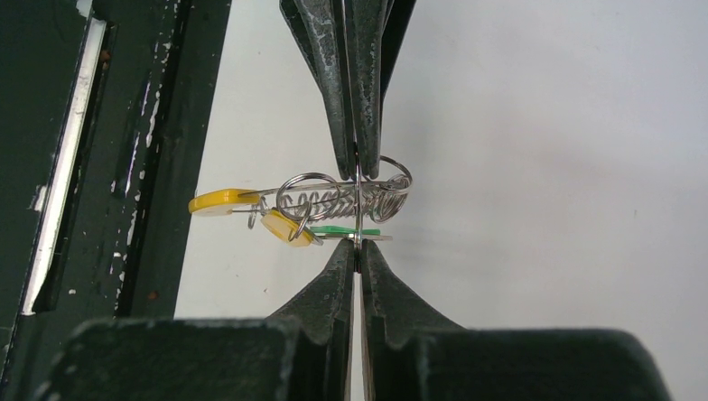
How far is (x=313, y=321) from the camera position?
7.5 centimetres

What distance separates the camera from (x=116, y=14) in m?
0.32

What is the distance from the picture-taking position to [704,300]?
521mm

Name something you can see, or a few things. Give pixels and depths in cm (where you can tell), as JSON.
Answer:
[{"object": "black base rail", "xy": [111, 187], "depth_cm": 30.4}, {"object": "white table", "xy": [563, 169], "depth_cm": 46.2}, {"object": "thin grey metal keyring", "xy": [332, 200]}]

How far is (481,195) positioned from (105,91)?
0.36 m

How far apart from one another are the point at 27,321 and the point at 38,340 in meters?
0.02

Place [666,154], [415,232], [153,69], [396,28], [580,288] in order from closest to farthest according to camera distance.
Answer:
[396,28], [153,69], [415,232], [580,288], [666,154]

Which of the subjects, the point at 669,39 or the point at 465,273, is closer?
the point at 465,273

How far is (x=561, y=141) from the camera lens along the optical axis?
465mm

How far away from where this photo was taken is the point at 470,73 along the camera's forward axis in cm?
43.2

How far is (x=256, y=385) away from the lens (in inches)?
1.21

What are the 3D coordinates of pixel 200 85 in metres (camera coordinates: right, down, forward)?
(-0.133, -0.100, 0.340)

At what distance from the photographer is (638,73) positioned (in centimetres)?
52.4

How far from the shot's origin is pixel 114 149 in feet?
1.01

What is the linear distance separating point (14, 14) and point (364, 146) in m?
0.34

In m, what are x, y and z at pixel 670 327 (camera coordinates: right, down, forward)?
(0.416, 0.167, 0.494)

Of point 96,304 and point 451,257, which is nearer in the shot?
point 96,304

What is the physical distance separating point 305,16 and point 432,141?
1.044ft
